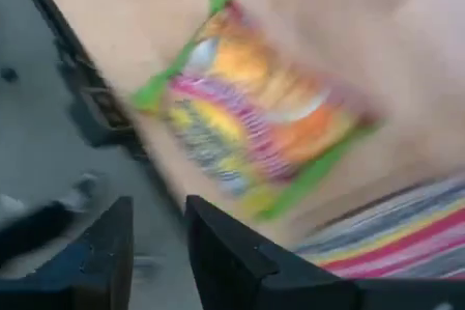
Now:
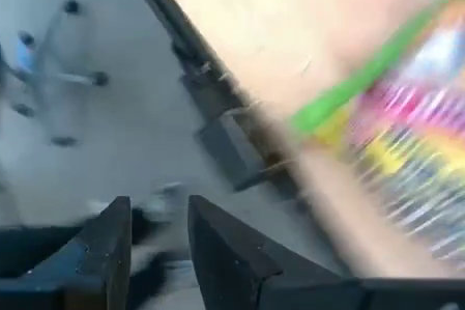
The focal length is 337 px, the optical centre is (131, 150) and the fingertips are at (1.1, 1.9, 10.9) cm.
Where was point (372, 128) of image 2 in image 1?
[174, 101]
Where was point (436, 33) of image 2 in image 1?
[203, 38]
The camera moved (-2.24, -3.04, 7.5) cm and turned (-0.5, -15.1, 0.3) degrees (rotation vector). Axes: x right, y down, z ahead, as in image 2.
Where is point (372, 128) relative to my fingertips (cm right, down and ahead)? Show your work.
In image 1: (174, 101)
Lens distortion: small
With the camera's turn undone = (174, 101) rotated by (0.5, 15.1, -0.3) degrees = (270, 94)
Disparity in x = 270 - 372 = -102 px
Pixels from centre = 270 - 131 = 139 px
Depth = (focal length · move right - pixels from centre · move ahead) / disparity = (337 · (-2.24) - 139 · 7.5) / (-102) = (-754.88 - 1042.5) / (-102) = -1797.38 / (-102) = 17.6 cm
Right of the camera = (x - centre x) · depth / focal length = (372 - 131) · 17.6 / 337 = 12.6 cm
Down from the camera = (y - centre y) · depth / focal length = (128 - 150) · 17.6 / 337 = -1.1 cm
From the fingertips = (right, down, depth) - fingertips = (12.6, -1.1, 17.6) - (1.1, 1.9, 10.9) = (11.5, -3.0, 6.7) cm
Between the fingers? no
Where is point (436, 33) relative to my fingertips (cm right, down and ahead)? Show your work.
In image 1: (203, 38)
Lens distortion: small
With the camera's turn undone = (203, 38) rotated by (0.5, 15.1, -0.3) degrees = (304, 23)
Disparity in x = 304 - 436 = -132 px
Pixels from centre = 304 - 131 = 173 px
Depth = (focal length · move right - pixels from centre · move ahead) / disparity = (337 · (-2.24) - 173 · 7.5) / (-132) = (-754.88 - 1297.5) / (-132) = -2052.38 / (-132) = 15.5 cm
Right of the camera ≈ 14.2 cm
Down from the camera ≈ -5.4 cm
From the fingertips = (right, down, depth) - fingertips = (14.2, -5.4, 15.5) - (1.1, 1.9, 10.9) = (13.1, -7.3, 4.6) cm
Between the fingers? no
